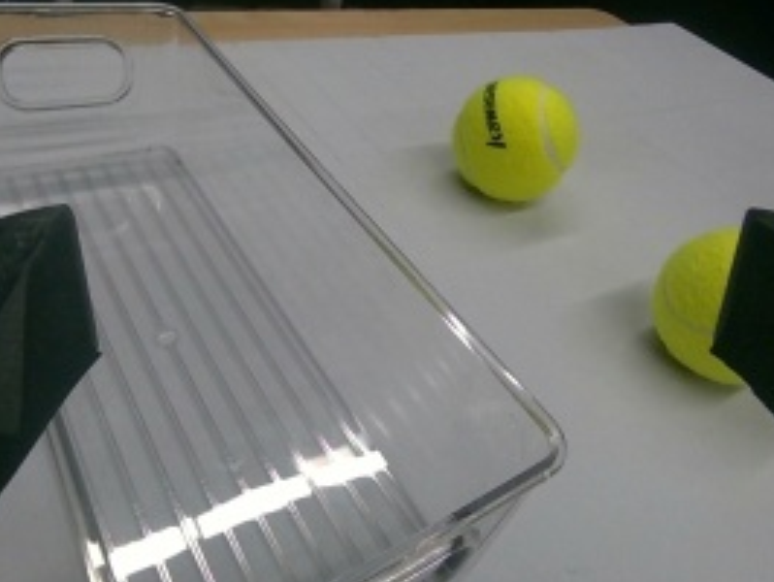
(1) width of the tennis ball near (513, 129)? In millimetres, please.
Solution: 61 mm
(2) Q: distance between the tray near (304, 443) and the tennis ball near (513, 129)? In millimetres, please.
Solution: 190 mm
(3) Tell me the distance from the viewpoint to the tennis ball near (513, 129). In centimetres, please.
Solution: 31.8 cm
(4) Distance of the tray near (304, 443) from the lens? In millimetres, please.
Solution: 214 mm
